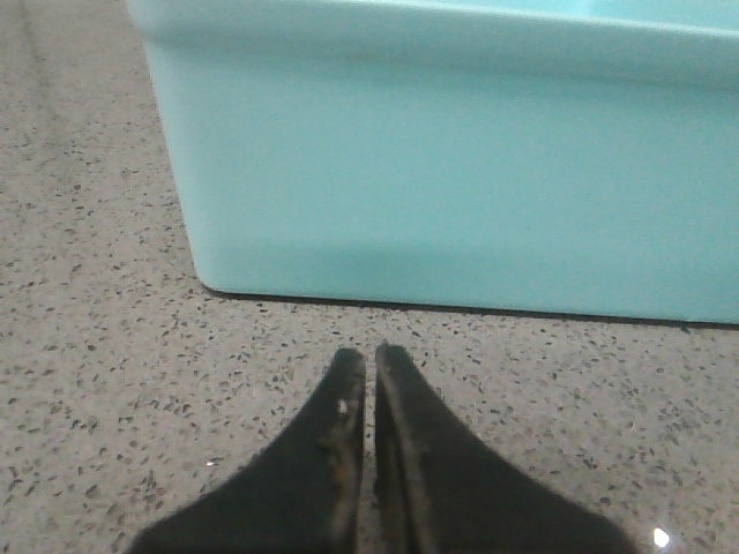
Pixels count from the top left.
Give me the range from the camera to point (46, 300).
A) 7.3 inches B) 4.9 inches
A)
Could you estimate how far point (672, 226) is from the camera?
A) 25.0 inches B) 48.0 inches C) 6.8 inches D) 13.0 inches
C)
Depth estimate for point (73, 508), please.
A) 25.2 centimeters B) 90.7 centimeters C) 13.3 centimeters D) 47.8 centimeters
C)
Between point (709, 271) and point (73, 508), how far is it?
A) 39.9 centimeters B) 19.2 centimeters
B)
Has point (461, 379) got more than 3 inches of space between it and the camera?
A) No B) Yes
B)
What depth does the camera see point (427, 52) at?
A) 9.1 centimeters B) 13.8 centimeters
B)
